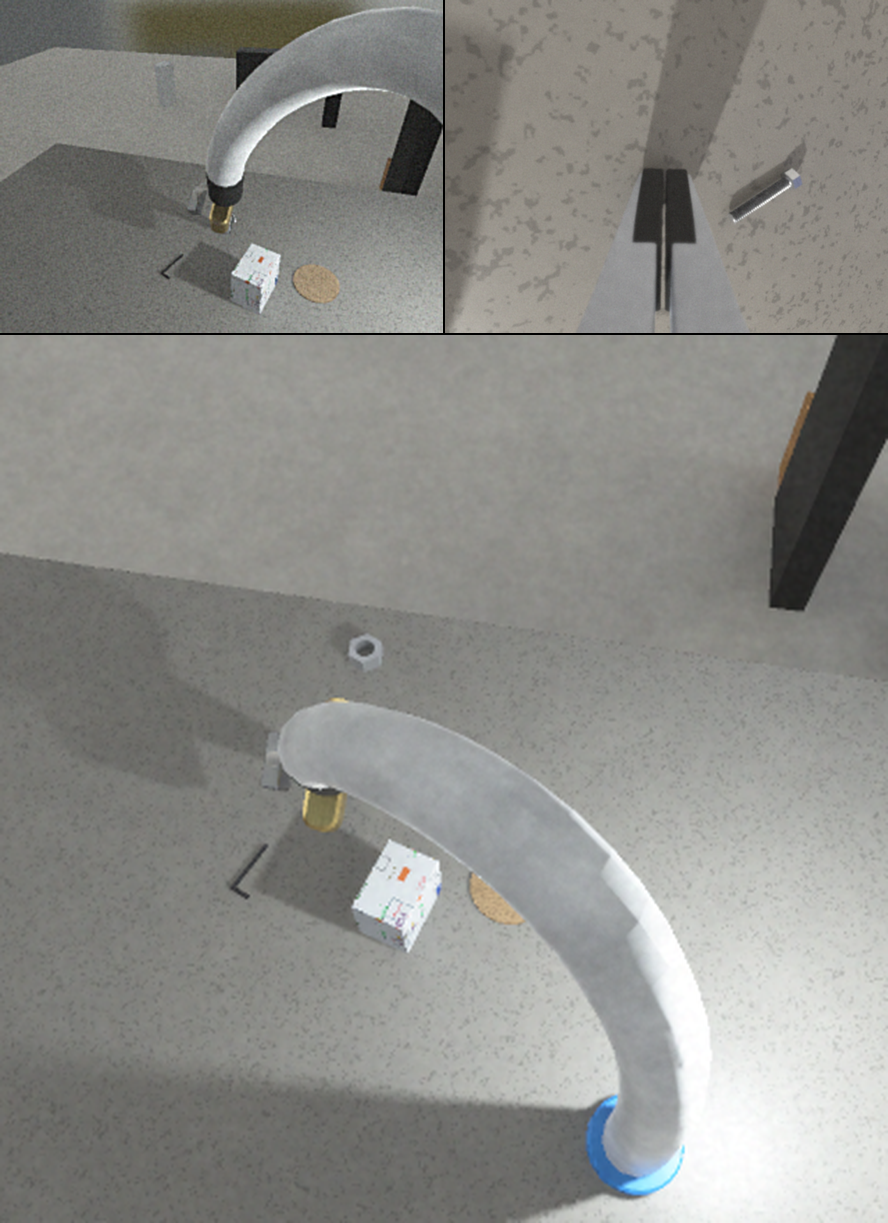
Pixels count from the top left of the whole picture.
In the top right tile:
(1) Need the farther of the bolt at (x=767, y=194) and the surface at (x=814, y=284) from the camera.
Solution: surface at (x=814, y=284)
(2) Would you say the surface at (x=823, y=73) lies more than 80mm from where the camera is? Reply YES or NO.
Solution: YES
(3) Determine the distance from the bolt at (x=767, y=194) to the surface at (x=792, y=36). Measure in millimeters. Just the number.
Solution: 62
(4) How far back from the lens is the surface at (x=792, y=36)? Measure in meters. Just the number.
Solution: 0.126
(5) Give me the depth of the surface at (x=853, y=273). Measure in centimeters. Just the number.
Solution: 18.3
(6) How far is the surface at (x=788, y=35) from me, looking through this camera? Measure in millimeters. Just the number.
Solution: 125
